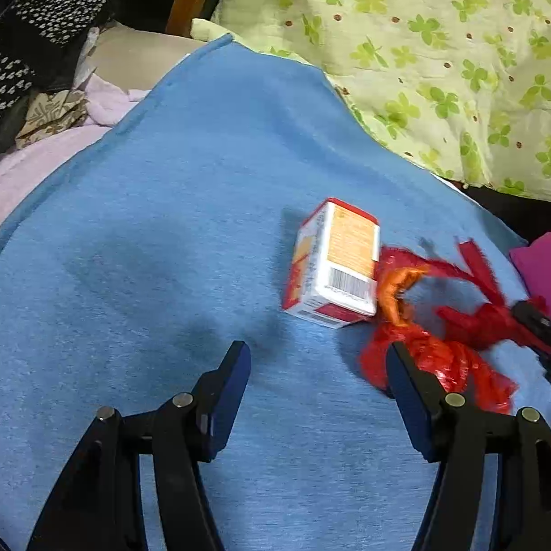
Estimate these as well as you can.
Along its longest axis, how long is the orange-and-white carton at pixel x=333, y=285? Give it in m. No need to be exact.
~0.09 meters
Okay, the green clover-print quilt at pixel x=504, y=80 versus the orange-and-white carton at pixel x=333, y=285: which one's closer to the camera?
the orange-and-white carton
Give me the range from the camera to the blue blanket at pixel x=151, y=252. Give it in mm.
~171 millimeters
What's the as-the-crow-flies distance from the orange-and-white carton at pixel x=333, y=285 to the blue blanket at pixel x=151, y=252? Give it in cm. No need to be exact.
~13 centimeters
